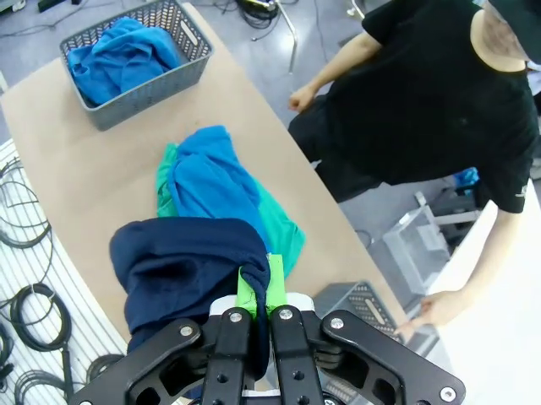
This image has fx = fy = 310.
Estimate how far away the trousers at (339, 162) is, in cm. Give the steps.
Actual size ~ 31.4 cm
Edges: (304, 111), (360, 194)
Apparent size = sqrt((360 - 304)**2 + (194 - 111)**2) = 100 px
Depth = focal length * actual size / apparent size = 310 * 31.4 / 100 = 97.3 cm
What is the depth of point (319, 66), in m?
1.943
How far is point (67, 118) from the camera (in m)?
0.580
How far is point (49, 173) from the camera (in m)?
0.552
